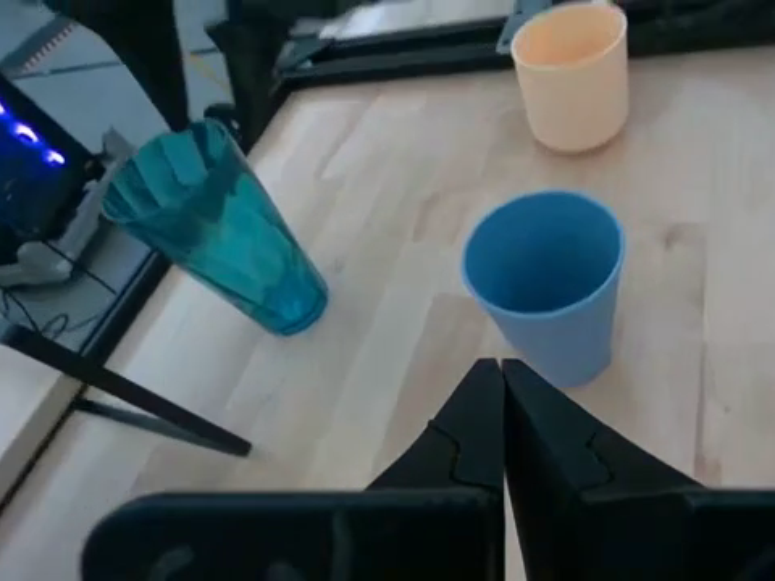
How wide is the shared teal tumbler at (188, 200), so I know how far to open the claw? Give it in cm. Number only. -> 7.6
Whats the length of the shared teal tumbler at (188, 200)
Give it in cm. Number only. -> 15.7
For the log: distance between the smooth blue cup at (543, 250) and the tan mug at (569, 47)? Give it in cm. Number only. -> 22.0
